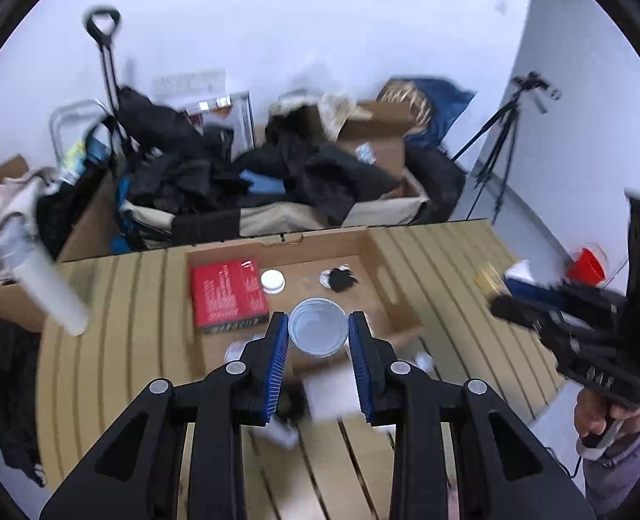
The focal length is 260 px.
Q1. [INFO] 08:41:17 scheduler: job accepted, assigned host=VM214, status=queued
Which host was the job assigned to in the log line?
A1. VM214

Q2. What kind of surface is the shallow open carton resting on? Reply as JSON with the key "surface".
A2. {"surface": "slatted wooden table"}

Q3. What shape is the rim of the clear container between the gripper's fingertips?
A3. Round

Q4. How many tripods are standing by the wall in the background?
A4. One

Q5. Can you tell how far the white container seen at (332, 391) is from the camera? (Unit: mm)
A5. about 290 mm

Q6. Estimate depth: the cardboard box seen at (376, 275). (Unit: mm)
A6. about 438 mm

